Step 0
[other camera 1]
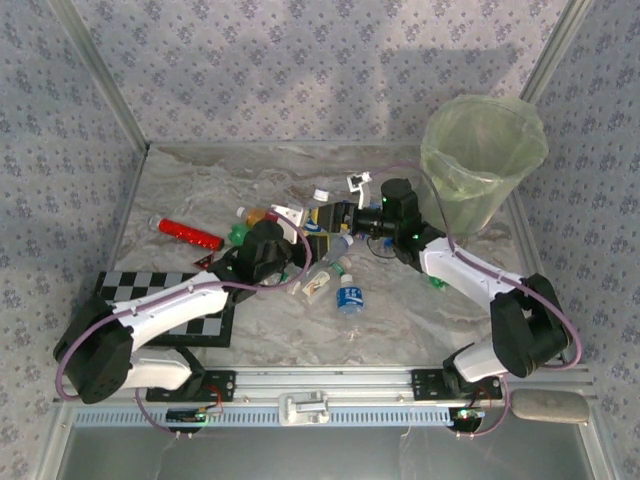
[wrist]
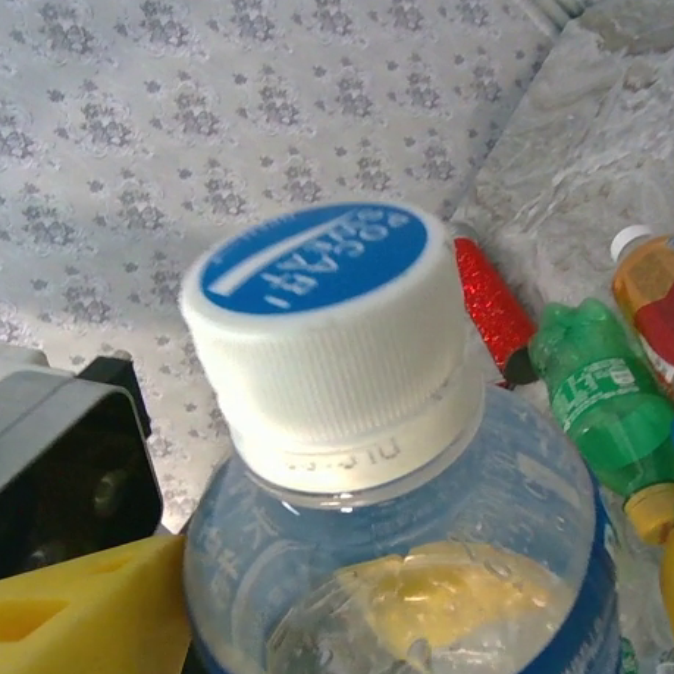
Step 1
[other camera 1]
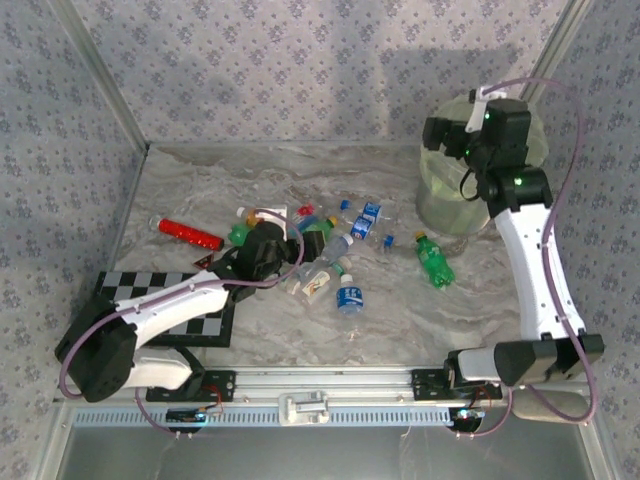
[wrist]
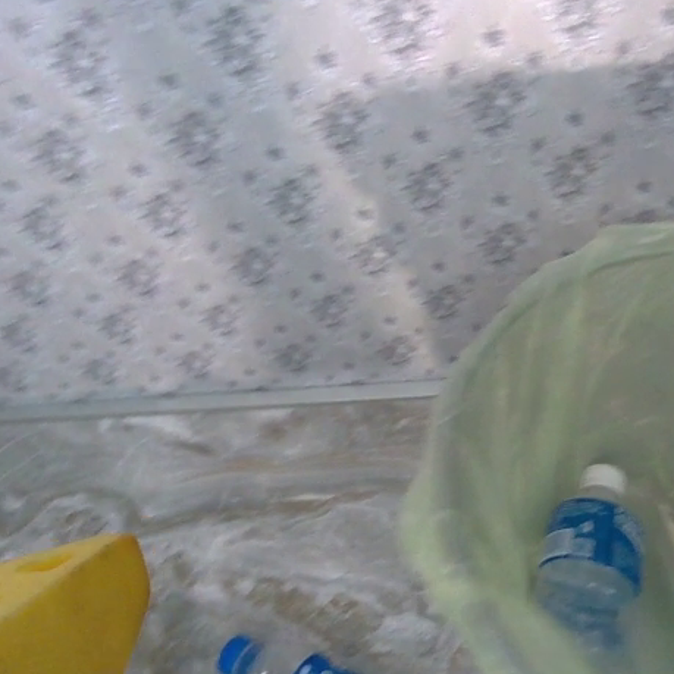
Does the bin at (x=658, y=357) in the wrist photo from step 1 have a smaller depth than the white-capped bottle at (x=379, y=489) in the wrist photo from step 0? no
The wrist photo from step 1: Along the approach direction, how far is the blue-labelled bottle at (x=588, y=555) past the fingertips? 18.8 cm
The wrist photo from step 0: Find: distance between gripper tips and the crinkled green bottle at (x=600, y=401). 22.7 cm
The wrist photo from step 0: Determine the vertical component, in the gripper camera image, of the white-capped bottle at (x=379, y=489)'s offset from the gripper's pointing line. up by 2.2 cm
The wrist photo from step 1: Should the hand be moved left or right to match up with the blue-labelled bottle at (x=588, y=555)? right
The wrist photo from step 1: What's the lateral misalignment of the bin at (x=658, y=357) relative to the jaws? right by 14.2 cm
